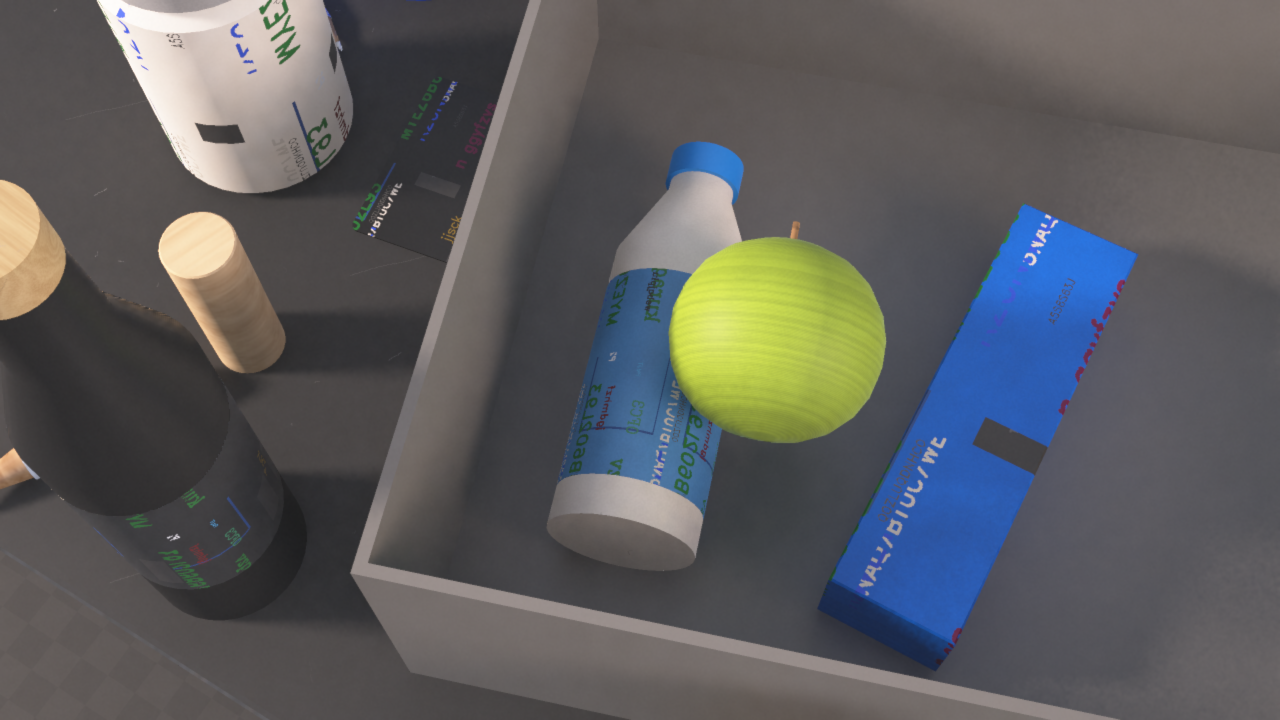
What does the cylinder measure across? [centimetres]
about 2.7 centimeters
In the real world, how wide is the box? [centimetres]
about 4.8 centimeters
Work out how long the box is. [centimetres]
about 18.0 centimeters
